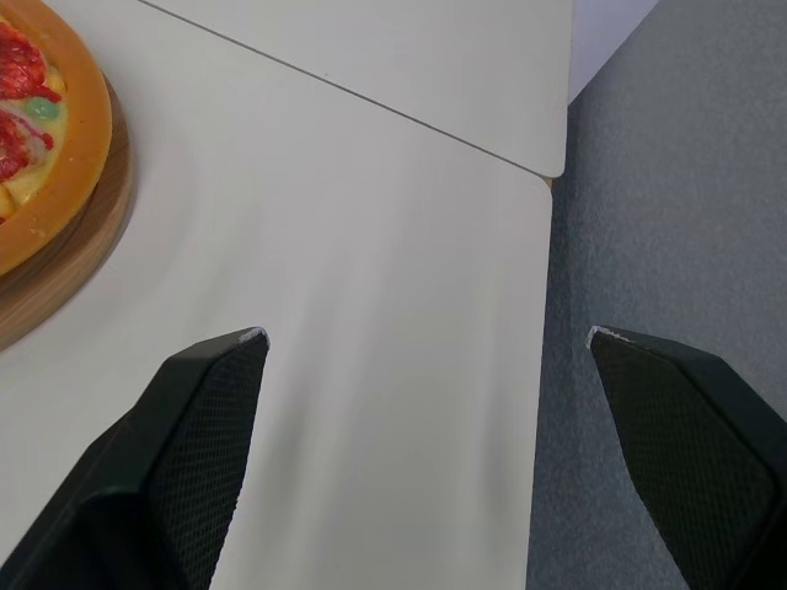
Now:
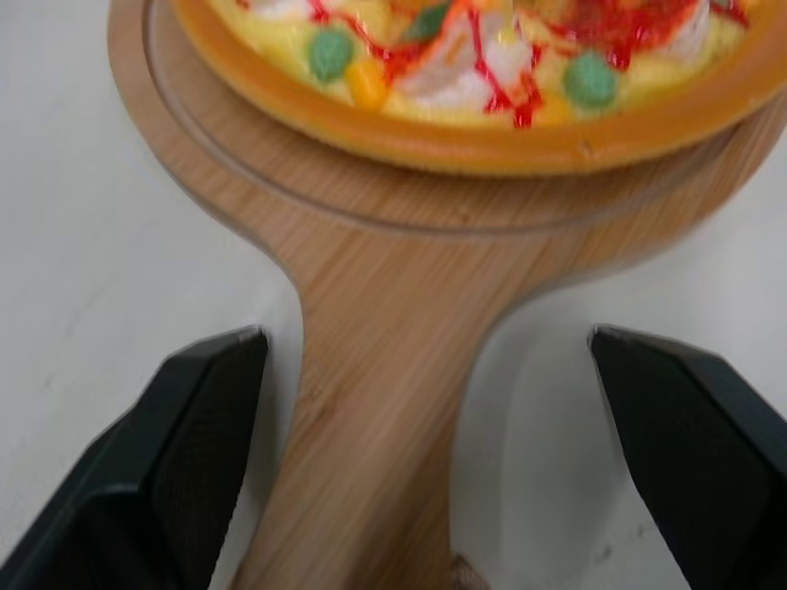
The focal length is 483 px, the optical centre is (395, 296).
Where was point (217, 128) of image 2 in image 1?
out of view
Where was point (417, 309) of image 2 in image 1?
out of view
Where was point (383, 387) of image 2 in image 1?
out of view
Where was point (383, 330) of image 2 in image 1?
out of view
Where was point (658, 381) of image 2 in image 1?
on the gripper
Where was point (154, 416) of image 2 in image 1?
on the gripper
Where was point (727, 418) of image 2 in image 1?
on the gripper
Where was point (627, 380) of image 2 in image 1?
on the gripper
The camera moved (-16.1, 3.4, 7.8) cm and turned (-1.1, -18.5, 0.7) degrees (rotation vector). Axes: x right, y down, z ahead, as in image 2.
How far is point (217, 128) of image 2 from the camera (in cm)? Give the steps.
Match in image 1: out of view, so can't triangulate
Estimated depth ≈ 12.0 cm
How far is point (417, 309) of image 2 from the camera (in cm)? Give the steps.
Match in image 1: out of view, so can't triangulate
Estimated depth ≈ 9.4 cm
